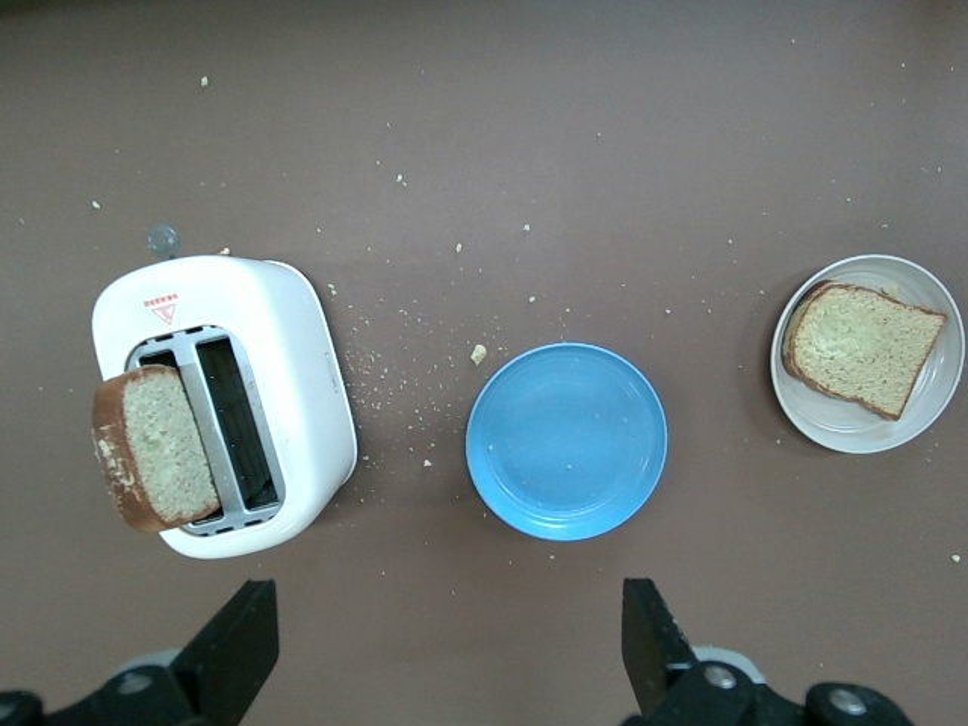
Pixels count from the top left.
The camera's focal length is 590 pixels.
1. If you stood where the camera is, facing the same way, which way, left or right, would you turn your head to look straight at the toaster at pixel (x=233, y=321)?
left
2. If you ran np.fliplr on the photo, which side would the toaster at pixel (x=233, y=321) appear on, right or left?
right
